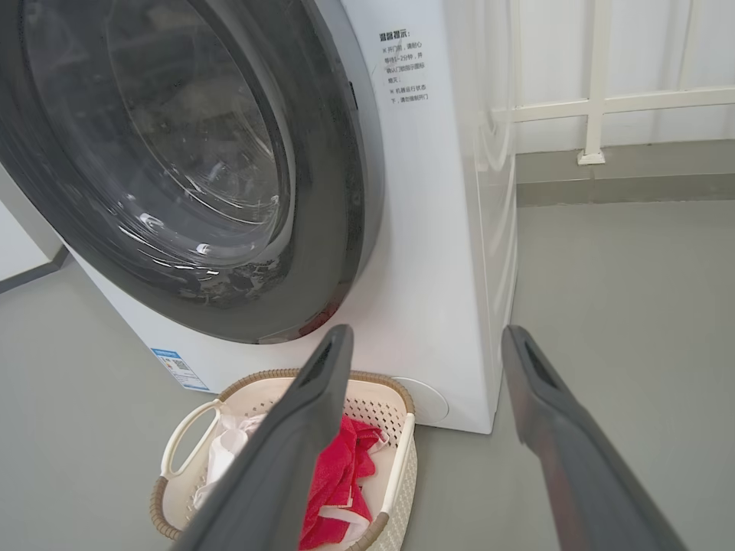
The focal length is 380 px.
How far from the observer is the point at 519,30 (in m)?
0.928

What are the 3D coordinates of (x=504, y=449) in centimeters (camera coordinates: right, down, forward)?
(18.8, 24.0, 49.5)

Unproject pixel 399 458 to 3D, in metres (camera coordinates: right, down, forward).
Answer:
(0.032, 0.184, 0.374)

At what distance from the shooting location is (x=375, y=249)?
1.225 feet

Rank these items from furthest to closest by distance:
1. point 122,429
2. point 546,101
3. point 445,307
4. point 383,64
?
1. point 546,101
2. point 122,429
3. point 445,307
4. point 383,64

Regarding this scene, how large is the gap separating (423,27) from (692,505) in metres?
0.555

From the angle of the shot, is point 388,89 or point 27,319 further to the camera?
point 27,319

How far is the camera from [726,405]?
44.5 cm

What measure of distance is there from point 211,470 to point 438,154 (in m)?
0.450

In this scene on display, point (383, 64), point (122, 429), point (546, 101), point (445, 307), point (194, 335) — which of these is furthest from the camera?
point (546, 101)

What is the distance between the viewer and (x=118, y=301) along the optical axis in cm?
63.6

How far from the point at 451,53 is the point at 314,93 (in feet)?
0.326

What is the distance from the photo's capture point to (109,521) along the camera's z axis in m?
0.583

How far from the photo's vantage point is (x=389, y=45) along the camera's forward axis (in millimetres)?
261

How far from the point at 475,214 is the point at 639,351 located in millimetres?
442

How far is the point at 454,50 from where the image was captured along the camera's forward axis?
258 mm

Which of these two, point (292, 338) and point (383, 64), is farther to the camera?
point (292, 338)

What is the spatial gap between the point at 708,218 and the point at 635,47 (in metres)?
0.475

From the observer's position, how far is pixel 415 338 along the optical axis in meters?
0.432

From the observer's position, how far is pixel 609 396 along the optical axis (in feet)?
1.674

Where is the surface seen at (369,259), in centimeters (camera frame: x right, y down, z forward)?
(0.3, -1.6, 38.5)

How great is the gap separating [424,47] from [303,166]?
12.5 centimetres
